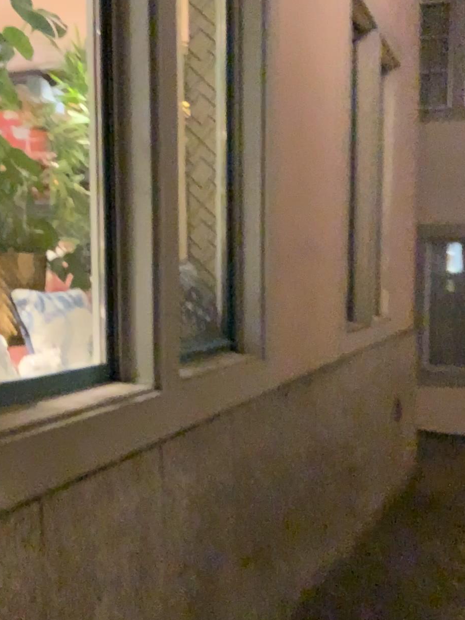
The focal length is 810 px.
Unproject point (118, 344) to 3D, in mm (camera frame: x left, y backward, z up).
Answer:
(337, -2365, -100)

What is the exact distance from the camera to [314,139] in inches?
157

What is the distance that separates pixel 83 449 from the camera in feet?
6.27

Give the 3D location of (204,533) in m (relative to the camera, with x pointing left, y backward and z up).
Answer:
(0.09, -2.62, -0.73)

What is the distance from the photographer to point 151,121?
2357mm

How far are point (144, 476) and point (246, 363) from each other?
95 cm

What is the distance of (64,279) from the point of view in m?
2.90

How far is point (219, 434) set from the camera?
109 inches

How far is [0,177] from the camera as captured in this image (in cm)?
249

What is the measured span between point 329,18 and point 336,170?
78 cm

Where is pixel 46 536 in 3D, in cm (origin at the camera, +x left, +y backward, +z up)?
(40, -173, -49)

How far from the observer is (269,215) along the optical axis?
11.1 ft

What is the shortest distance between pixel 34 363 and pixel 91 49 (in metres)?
0.91

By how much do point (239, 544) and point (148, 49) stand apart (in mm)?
1724

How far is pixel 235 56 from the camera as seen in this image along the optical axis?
3.32 m

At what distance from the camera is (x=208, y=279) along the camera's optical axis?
320 centimetres
